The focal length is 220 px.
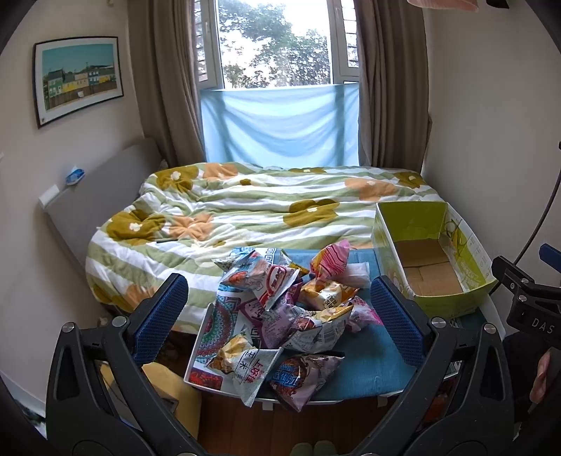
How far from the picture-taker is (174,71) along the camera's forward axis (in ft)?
3.96

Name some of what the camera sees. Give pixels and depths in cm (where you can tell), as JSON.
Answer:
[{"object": "wooden floor", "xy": [298, 424]}, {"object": "teal cloth", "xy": [372, 354], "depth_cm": 33.4}, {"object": "flowered quilt", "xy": [245, 210], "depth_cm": 119.3}]

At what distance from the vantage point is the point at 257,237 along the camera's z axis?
39.11 inches

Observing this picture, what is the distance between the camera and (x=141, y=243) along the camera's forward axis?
0.93 m

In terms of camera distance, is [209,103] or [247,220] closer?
[247,220]

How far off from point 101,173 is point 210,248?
0.83 meters

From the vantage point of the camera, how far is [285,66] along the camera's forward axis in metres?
1.41

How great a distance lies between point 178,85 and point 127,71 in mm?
556

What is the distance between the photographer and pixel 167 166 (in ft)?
5.18

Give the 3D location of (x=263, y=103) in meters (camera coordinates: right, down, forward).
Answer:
(-0.128, -0.887, 1.532)

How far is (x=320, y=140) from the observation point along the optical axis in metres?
1.69

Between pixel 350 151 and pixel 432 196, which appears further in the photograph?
pixel 350 151

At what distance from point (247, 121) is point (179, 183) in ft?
2.44

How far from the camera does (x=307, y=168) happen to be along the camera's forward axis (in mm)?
1591

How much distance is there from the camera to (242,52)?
1.36 metres

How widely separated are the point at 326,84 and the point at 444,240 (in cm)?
145.1

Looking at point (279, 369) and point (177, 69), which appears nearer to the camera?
point (279, 369)

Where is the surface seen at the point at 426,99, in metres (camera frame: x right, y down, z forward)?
(1.143, -0.904, 1.197)
